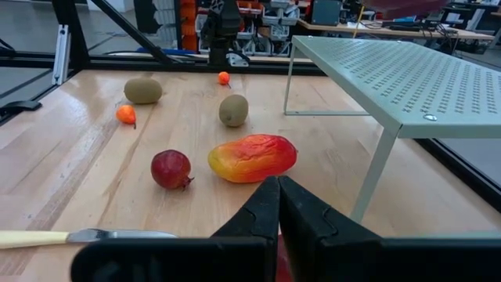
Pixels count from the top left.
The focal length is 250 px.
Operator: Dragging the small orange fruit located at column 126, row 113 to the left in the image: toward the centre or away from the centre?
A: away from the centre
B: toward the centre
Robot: A
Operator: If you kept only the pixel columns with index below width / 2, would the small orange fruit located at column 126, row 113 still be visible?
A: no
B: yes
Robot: B
